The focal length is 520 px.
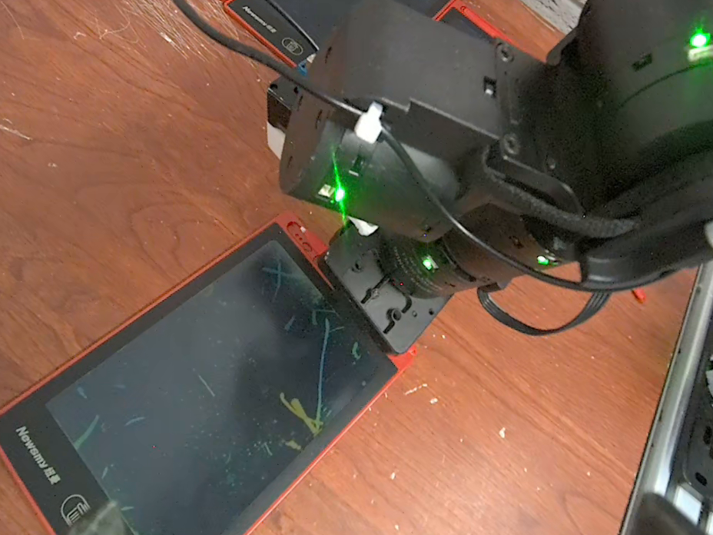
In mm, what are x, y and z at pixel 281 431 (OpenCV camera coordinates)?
(-47, 96, 343)

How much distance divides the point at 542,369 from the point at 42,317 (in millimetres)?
348

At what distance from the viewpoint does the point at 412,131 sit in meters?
0.171

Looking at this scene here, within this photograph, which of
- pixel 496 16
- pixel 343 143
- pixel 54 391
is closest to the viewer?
pixel 343 143

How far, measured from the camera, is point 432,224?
19.9cm

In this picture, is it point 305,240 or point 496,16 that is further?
point 496,16

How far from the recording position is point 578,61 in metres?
0.178

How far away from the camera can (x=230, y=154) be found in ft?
1.325

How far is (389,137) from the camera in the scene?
168mm

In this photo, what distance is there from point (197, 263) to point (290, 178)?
193mm

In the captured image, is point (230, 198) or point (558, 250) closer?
point (558, 250)

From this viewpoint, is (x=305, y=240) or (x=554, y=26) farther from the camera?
(x=554, y=26)

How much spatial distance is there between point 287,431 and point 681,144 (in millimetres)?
277

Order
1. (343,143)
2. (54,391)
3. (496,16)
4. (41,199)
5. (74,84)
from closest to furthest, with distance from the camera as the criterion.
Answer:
(343,143) → (54,391) → (41,199) → (74,84) → (496,16)

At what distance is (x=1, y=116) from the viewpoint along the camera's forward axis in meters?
0.374

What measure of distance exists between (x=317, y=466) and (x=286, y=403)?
4.2 centimetres

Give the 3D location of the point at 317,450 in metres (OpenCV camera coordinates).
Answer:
(-0.024, 0.108, 0.345)

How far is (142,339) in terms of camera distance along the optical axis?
1.126 feet

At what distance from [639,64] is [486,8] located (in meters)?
0.448

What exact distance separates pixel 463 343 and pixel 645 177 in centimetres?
25.4

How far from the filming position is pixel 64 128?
380 mm

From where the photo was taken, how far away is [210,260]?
371 millimetres

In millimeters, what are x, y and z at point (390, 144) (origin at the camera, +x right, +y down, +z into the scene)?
(12, -39, 170)
